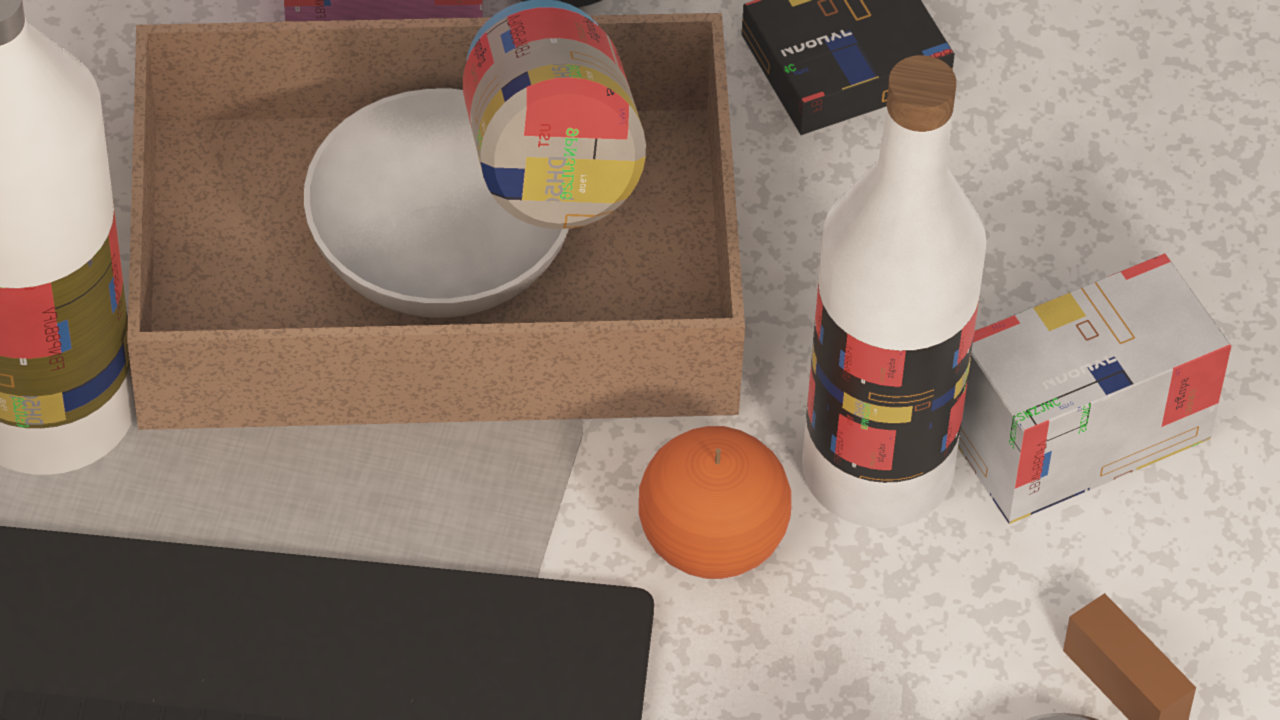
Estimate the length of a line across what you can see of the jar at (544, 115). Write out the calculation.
True size ~ 7.9 cm
Edges: (473, 133), (631, 94)
Size in pixels = sqrt((631 - 473)**2 + (133 - 94)**2) = 163 px
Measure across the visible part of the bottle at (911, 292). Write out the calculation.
True size ~ 7.5 cm
Edges: (818, 282), (978, 300)
Size in pixels = sqrt((978 - 818)**2 + (300 - 282)**2) = 161 px
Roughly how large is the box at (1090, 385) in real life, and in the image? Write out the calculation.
True size ~ 14.2 cm
Edges: (959, 441), (1220, 330)
Size in pixels = sqrt((1220 - 959)**2 + (441 - 330)**2) = 284 px
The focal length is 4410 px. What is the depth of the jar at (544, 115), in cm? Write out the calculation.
Depth = focal length * true size / size in pixels = 4410 * 7.9 / 163 = 213.7 cm
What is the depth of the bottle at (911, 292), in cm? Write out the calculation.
Depth = focal length * true size / size in pixels = 4410 * 7.5 / 161 = 205.4 cm
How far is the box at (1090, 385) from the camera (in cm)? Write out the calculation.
Depth = focal length * true size / size in pixels = 4410 * 14.2 / 284 = 220.5 cm
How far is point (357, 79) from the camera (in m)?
2.29
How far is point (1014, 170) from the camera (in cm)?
230.9
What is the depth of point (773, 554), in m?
2.17
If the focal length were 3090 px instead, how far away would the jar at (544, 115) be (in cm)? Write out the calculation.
Depth = focal length * true size / size in pixels = 3090 * 7.9 / 163 = 149.8 cm
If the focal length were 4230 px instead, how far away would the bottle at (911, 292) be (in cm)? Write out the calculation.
Depth = focal length * true size / size in pixels = 4230 * 7.5 / 161 = 197.0 cm
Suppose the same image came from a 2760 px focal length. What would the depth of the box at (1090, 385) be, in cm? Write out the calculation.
Depth = focal length * true size / size in pixels = 2760 * 14.2 / 284 = 138.0 cm
